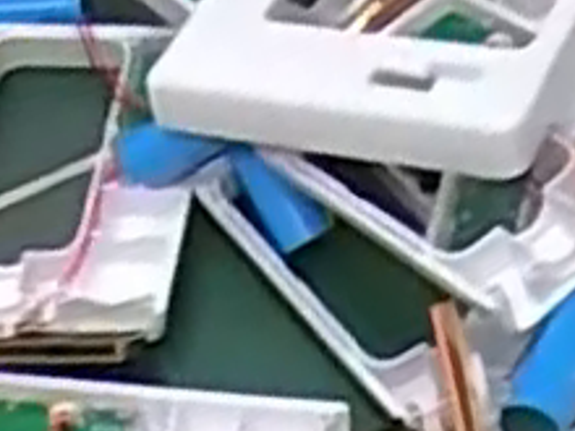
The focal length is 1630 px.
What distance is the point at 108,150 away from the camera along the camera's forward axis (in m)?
0.415

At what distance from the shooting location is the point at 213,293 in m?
0.420

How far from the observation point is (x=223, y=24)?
1.297ft

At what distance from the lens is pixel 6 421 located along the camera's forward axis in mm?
384

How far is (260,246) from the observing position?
0.401 metres

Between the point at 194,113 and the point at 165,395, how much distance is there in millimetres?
65

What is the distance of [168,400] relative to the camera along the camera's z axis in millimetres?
375

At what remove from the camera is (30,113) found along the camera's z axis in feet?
1.463

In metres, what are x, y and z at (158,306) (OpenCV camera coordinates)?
(-0.031, 0.022, 0.392)

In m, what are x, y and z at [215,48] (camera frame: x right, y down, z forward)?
(-0.017, -0.040, 0.392)

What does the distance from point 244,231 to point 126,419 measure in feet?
0.200

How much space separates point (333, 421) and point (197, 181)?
0.246ft

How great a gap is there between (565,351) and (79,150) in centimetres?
16.0

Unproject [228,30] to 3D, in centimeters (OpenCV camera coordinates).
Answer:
(-1.4, -4.4, 39.2)

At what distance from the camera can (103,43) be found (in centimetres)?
44.4

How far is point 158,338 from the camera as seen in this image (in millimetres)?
395
